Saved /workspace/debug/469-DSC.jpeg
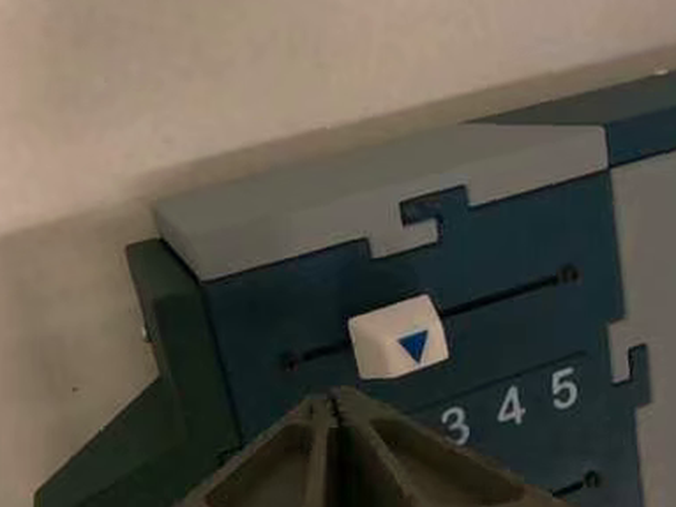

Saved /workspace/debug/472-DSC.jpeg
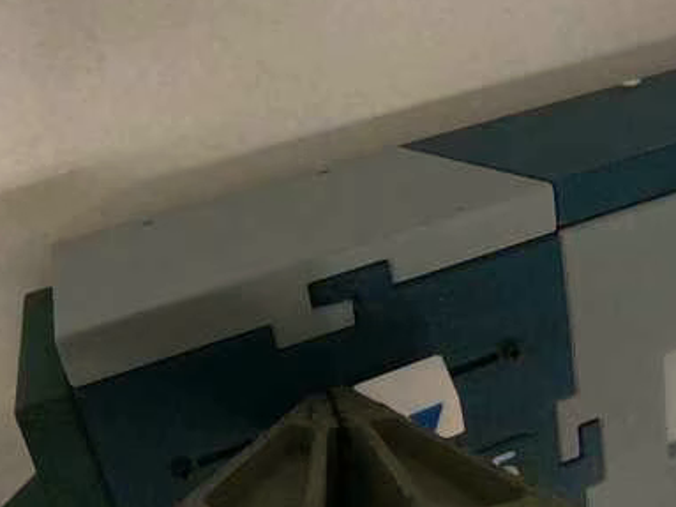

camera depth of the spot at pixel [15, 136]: 196 mm
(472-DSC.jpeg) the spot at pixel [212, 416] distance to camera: 139 mm
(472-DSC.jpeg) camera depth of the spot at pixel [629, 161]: 161 mm
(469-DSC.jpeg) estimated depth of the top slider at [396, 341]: 156 mm
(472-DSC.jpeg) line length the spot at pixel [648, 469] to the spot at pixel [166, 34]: 163 mm
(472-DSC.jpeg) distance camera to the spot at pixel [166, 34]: 204 mm
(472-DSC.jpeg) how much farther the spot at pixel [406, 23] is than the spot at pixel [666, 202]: 61 mm
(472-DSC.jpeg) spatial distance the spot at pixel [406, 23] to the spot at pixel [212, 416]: 138 mm
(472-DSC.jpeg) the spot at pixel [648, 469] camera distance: 183 mm
